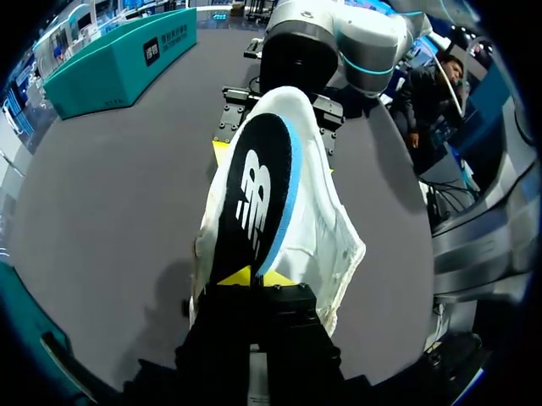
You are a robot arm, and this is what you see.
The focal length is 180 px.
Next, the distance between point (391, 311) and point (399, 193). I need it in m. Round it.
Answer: 0.20
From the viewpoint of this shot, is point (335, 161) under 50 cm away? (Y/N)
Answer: Y
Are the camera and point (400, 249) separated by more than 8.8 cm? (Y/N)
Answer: Y
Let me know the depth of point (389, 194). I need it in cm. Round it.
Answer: 25
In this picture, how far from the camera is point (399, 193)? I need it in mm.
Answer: 258
